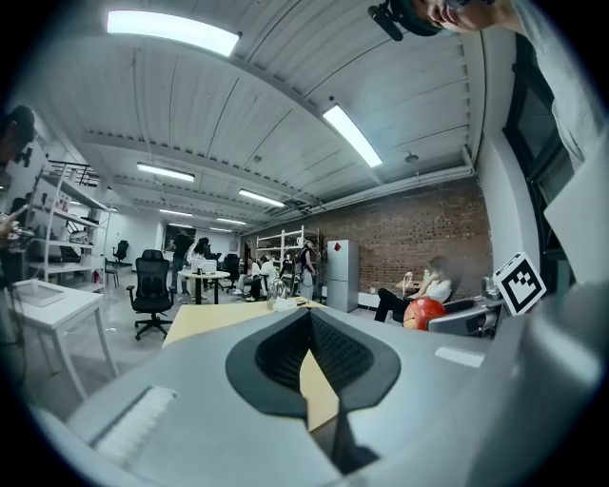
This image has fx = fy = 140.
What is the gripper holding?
Nothing.
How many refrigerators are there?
There is one refrigerator.
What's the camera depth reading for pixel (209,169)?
About 2.19 m.
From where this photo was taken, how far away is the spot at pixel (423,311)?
About 0.18 m.
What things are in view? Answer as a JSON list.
["gripper", "tables", "office chair", "shelves", "refrigerator", "people", "brick wall", "ceiling lights", "red ball", "black and white square marker"]
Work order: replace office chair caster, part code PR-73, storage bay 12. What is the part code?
The part code is PR-73.
